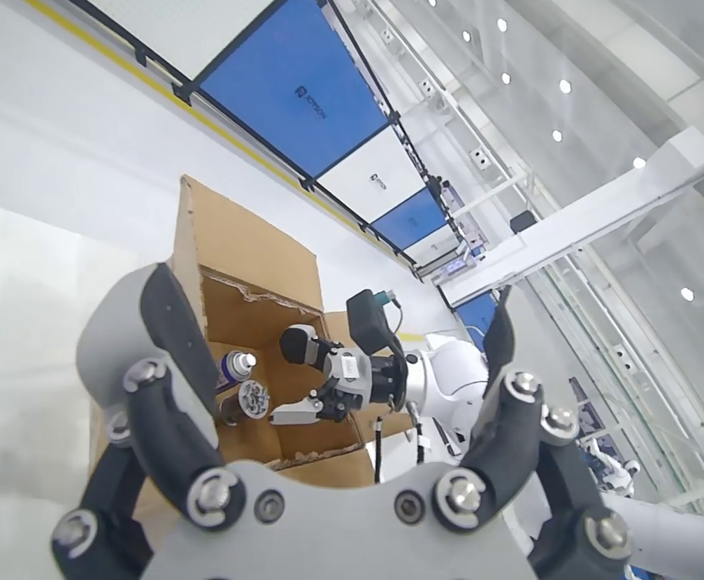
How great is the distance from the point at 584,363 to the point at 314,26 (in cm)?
711.2

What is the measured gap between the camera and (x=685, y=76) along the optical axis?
13.107 ft

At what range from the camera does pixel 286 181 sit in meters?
2.88

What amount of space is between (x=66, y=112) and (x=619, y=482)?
17.366 ft

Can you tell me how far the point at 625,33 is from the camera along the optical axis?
171.18 inches

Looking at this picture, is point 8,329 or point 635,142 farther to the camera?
point 635,142

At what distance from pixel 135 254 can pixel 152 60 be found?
2.00 meters

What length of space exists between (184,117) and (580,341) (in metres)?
7.36

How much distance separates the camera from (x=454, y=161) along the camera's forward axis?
6576 millimetres

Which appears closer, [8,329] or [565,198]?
[8,329]

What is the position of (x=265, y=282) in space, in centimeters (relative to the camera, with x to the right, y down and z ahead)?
(-12.9, -1.1, 49.4)

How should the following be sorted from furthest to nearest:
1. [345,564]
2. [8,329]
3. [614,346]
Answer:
1. [614,346]
2. [8,329]
3. [345,564]

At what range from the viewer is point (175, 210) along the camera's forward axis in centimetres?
153.7

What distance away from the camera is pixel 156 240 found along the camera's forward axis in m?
1.36

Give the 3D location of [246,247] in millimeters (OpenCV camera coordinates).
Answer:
(-155, -63, 482)

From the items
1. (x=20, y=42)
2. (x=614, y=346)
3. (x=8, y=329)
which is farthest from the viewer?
(x=614, y=346)

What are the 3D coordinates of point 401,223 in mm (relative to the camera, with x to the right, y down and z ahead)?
(661, -880, 4432)

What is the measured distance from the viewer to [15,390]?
316 millimetres

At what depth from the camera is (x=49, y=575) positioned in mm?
273

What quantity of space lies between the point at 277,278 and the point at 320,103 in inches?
96.51

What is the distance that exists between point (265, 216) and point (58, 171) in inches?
49.25

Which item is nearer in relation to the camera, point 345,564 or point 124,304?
point 345,564

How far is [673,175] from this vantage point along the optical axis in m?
4.17
